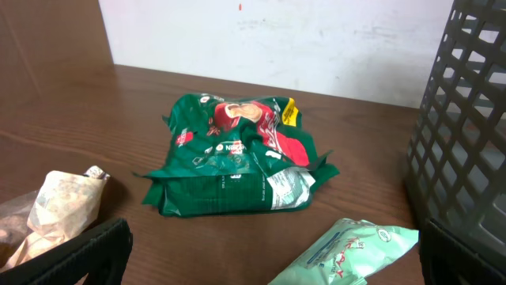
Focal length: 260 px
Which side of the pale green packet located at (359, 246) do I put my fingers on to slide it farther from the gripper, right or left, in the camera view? Left
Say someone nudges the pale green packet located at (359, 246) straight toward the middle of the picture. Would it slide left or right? Left
